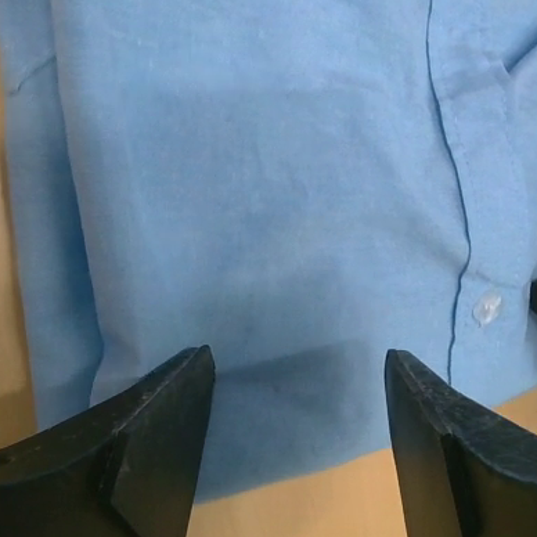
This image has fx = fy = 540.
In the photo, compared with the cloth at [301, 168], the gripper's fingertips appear lower.
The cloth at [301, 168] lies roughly 5.5 centimetres from the fingertips.
